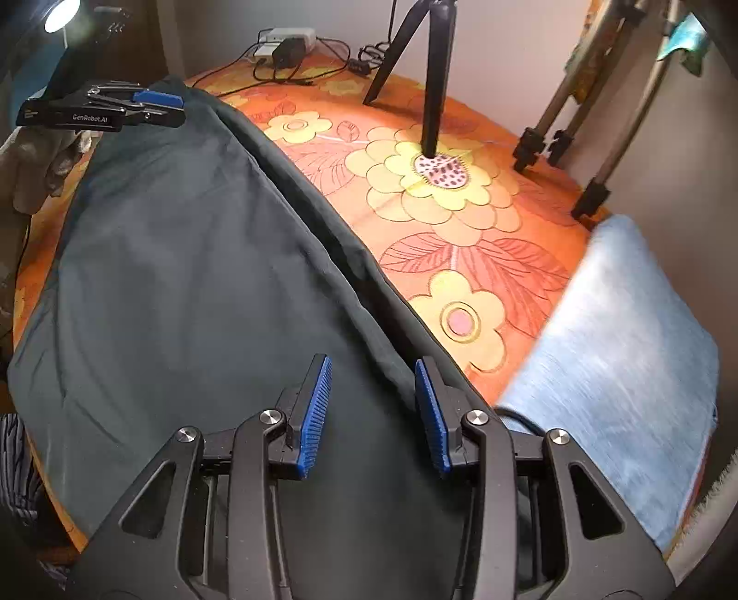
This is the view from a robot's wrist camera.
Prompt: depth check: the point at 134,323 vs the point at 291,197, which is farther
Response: the point at 291,197

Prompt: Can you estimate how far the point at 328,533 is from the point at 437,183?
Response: about 11.1 inches

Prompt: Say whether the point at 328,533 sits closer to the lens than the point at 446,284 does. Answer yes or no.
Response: yes

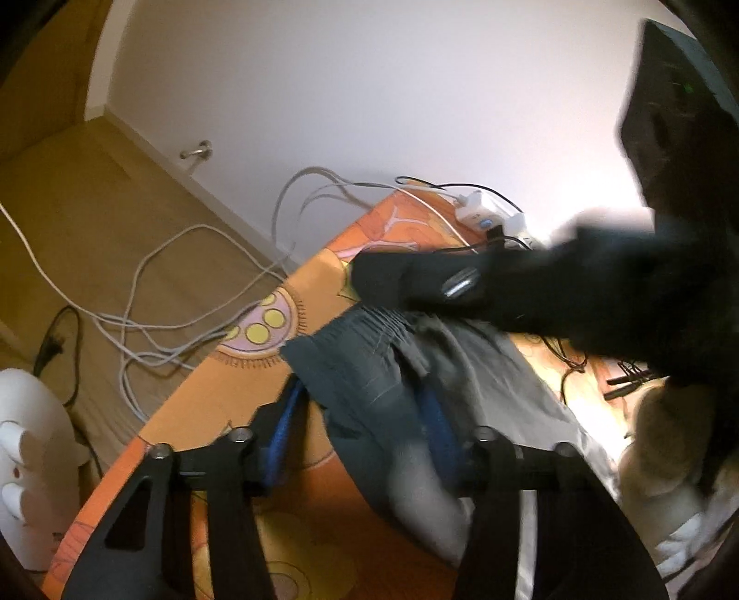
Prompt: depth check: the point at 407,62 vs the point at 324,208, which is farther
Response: the point at 324,208

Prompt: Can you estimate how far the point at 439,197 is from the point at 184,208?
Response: about 21.5 inches

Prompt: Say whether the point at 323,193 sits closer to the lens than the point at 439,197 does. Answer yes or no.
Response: no

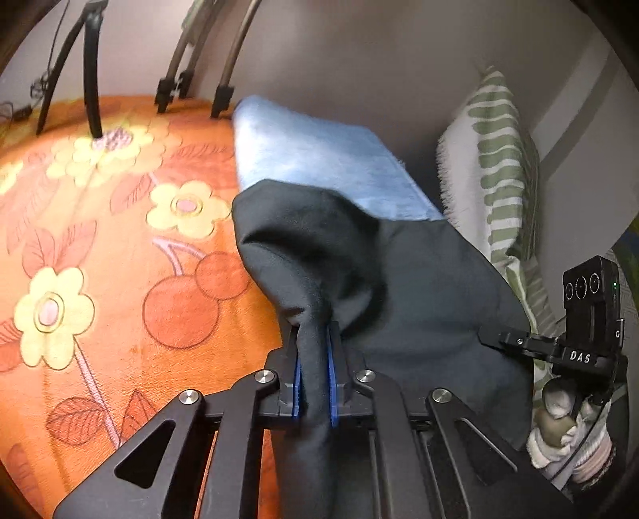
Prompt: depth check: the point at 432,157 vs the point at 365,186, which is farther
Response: the point at 432,157

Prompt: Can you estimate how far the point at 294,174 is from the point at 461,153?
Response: about 17.0 inches

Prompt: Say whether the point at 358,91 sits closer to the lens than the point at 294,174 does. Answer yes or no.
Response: no

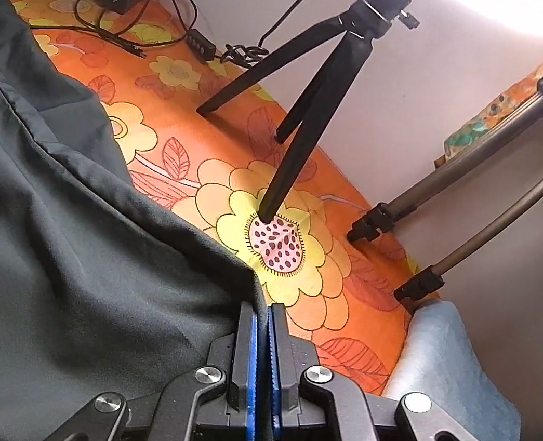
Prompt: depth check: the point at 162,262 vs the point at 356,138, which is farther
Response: the point at 356,138

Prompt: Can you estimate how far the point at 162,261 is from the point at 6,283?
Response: about 3.1 inches

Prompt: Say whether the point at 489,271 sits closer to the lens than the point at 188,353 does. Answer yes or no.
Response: no

